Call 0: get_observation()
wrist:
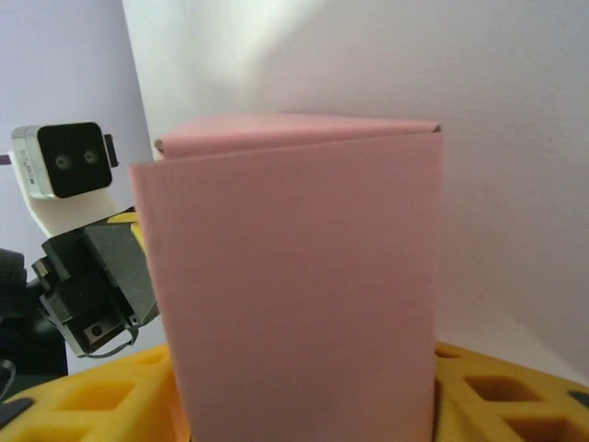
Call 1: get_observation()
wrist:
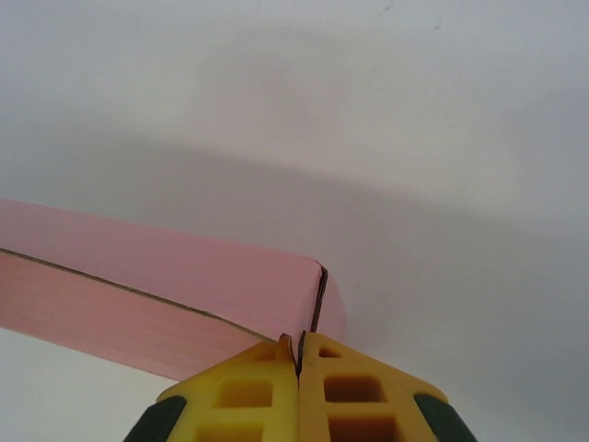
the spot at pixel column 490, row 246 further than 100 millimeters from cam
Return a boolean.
true
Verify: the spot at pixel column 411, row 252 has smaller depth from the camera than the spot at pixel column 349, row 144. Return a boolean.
true
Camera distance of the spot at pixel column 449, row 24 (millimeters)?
244
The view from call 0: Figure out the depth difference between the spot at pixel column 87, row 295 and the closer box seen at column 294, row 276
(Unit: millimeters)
126
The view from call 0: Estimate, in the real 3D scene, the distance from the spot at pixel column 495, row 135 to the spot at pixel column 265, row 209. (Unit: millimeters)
63
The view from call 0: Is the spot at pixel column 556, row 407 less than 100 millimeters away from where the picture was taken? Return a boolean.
true
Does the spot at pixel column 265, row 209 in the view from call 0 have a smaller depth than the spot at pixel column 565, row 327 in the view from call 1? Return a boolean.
true
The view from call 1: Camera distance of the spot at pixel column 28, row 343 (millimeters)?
216
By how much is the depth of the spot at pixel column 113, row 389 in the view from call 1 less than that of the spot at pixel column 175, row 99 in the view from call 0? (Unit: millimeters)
141
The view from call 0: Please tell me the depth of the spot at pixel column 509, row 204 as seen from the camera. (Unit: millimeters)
86
